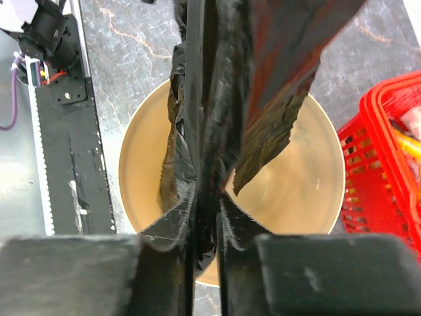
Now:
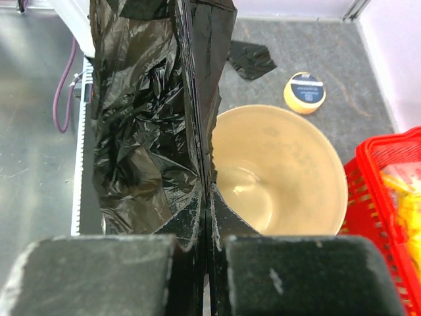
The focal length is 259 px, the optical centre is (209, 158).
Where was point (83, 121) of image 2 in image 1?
[37, 110]
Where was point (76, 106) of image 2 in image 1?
[26, 92]
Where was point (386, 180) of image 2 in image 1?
[403, 142]
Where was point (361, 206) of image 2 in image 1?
[372, 175]
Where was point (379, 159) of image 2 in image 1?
[397, 106]
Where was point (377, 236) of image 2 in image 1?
[394, 214]
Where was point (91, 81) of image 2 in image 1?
[35, 59]
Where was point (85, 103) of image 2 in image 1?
[34, 87]
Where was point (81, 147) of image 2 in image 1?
[40, 141]
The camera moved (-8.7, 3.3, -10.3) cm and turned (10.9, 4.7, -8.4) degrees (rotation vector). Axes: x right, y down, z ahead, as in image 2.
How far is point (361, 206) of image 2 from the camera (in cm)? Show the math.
Match in image 1: (372, 175)
Lens distortion: small
Without the rotation = (372, 175) rotated by (-10.9, -4.7, 8.4) degrees = (342, 246)
Parallax in y = 246 − 206 = 40 px
Pixels from centre = 246 − 158 = 88 px
Depth = (focal length × move down − pixels from centre × move ahead) / parallax = (259 × 3.3 − 88 × (-10.3)) / 40 = (854.7 − (-906.4)) / 40 = 1761.1 / 40 = 44.0 cm
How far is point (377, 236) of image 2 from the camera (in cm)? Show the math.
Match in image 1: (394, 214)
Lens distortion: small
Without the rotation = (394, 214) rotated by (-10.9, -4.7, 8.4) degrees = (361, 290)
Parallax in y = 290 − 236 = 54 px
Pixels from centre = 290 − 158 = 132 px
Depth = (focal length × move down − pixels from centre × move ahead) / parallax = (259 × 3.3 − 132 × (-10.3)) / 54 = (854.7 − (-1359.6)) / 54 = 2214.3 / 54 = 41.0 cm
